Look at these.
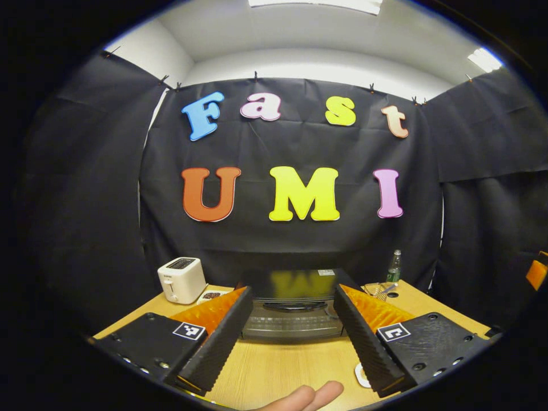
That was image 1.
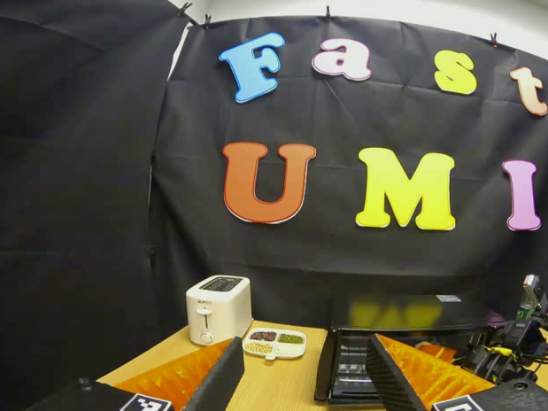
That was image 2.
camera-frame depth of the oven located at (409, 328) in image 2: 0.336 meters
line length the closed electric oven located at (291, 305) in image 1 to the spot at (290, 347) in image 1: 0.177 meters
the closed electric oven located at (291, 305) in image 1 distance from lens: 0.323 meters
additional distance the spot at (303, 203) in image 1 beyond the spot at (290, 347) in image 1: 0.490 meters
